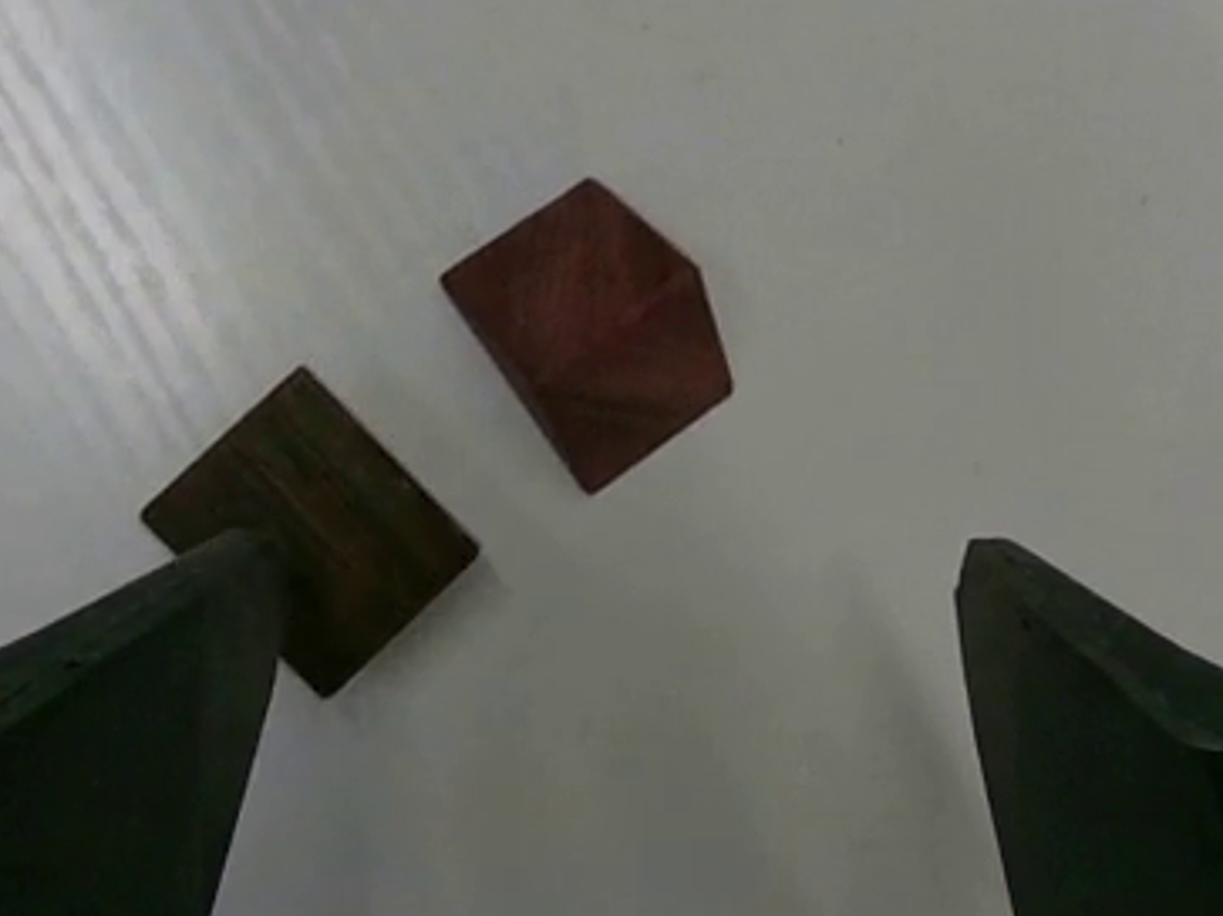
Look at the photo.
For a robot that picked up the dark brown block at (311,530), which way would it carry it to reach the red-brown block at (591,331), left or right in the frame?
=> Right
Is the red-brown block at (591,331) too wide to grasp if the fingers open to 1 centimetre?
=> Yes
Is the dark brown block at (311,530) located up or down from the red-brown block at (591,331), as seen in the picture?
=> Down
